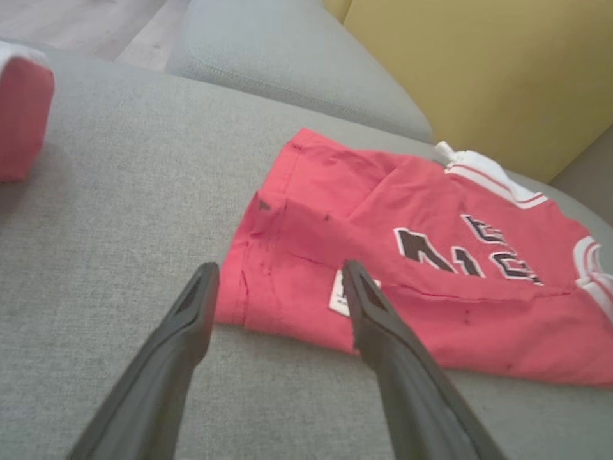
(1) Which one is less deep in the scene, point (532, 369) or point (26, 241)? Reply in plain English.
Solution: Looking at point (532, 369) and point (26, 241), what sits nearer the lens is point (26, 241).
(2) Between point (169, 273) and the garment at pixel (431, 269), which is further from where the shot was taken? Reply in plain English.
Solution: Of the garment at pixel (431, 269) and point (169, 273), the more distant from the viewpoint is the garment at pixel (431, 269).
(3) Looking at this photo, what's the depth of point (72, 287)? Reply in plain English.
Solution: Measured from the camera, point (72, 287) is 13.7 cm away.
